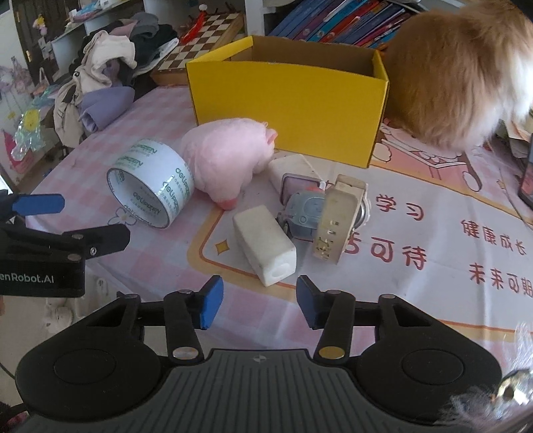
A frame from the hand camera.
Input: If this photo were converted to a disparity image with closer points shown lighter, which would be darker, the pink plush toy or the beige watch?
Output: the pink plush toy
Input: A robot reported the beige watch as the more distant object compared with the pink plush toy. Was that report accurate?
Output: no
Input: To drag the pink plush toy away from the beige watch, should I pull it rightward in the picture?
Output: no
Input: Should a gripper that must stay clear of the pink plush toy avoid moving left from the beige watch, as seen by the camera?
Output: yes
